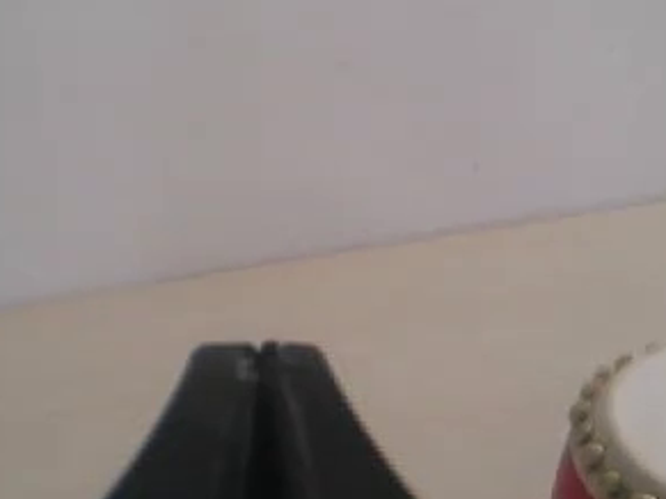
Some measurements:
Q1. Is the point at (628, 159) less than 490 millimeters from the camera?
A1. No.

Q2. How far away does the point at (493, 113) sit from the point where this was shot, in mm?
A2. 689

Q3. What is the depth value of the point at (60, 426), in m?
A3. 0.562

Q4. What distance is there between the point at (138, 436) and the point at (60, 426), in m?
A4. 0.043

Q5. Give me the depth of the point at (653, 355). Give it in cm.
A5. 36.9

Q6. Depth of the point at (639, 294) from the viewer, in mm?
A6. 632

